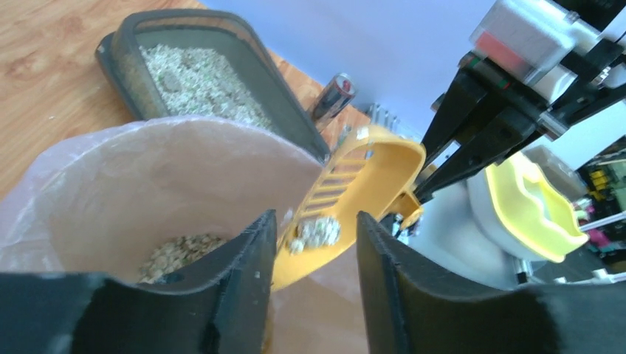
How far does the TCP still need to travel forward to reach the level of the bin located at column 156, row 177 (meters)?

0.083

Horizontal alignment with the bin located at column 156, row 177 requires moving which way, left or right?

left

